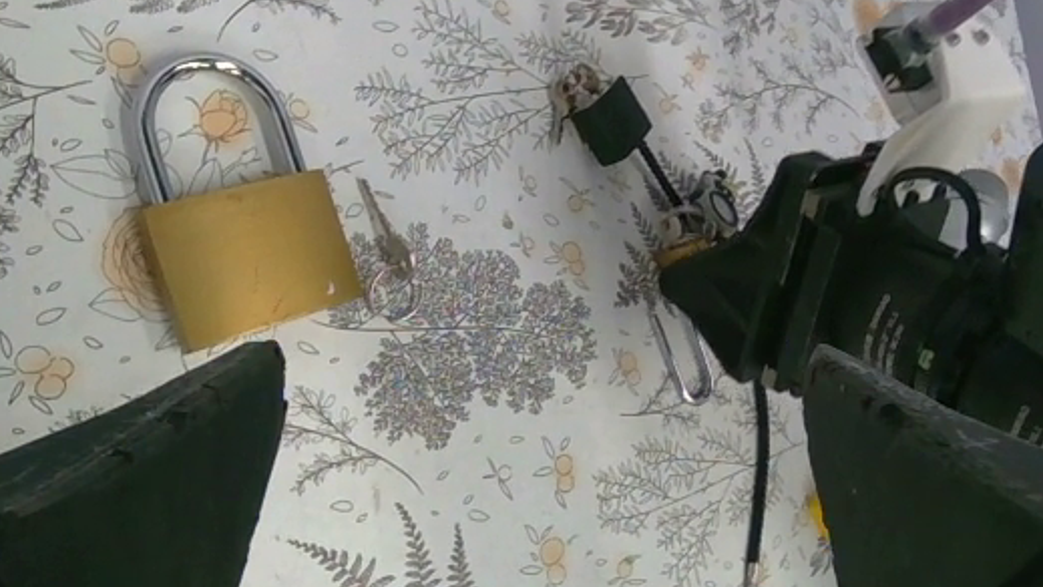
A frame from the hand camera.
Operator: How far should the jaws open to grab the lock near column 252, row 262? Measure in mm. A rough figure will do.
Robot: About 58 mm.
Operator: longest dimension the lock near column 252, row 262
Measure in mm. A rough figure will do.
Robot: Maybe 100 mm.
